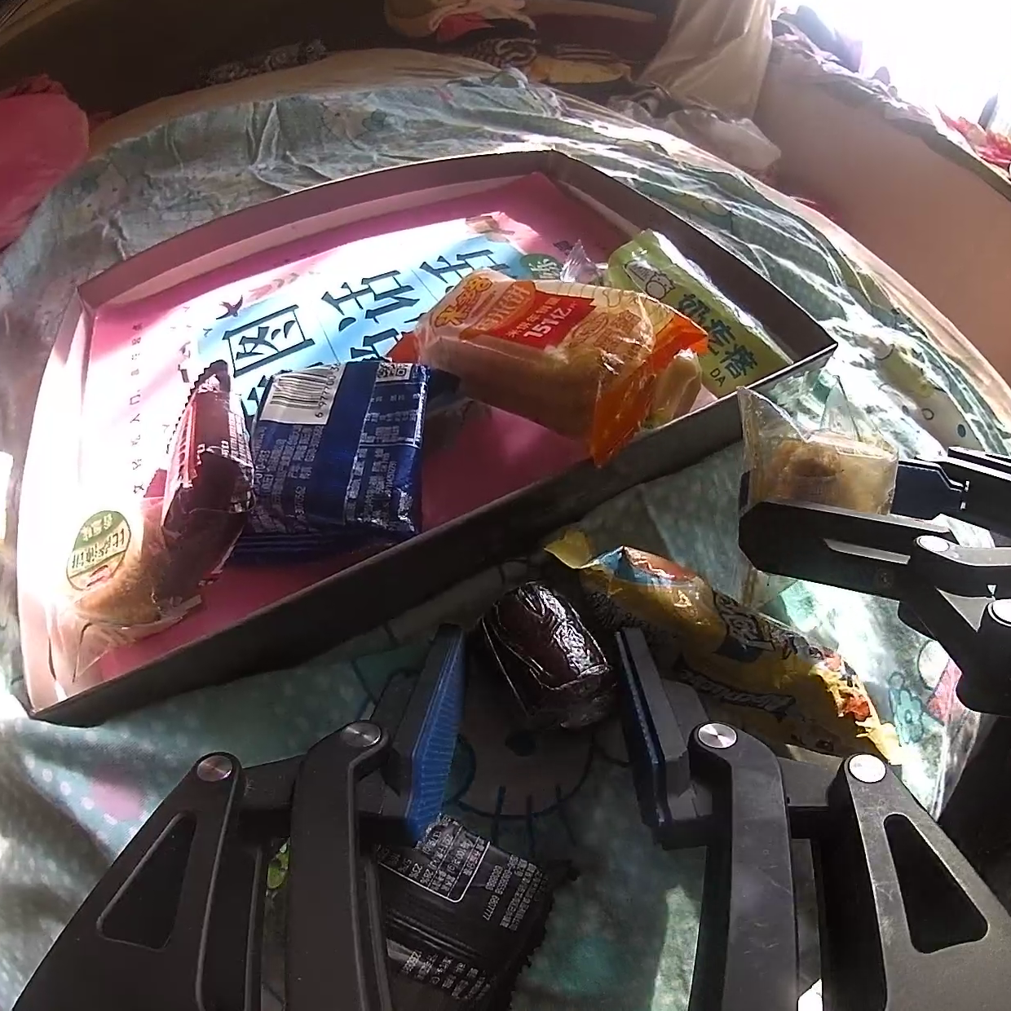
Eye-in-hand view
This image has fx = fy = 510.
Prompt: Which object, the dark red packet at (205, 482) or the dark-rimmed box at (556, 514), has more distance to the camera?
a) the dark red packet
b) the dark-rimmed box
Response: b

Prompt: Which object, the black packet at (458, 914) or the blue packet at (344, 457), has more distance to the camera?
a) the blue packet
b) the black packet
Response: a

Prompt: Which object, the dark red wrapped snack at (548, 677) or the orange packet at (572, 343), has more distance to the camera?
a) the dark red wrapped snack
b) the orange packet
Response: b

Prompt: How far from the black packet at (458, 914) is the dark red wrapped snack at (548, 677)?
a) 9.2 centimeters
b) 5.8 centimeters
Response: b

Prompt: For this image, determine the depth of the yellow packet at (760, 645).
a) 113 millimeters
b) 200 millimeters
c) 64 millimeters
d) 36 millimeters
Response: a

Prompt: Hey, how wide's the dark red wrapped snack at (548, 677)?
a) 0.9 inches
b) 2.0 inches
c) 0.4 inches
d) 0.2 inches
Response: a

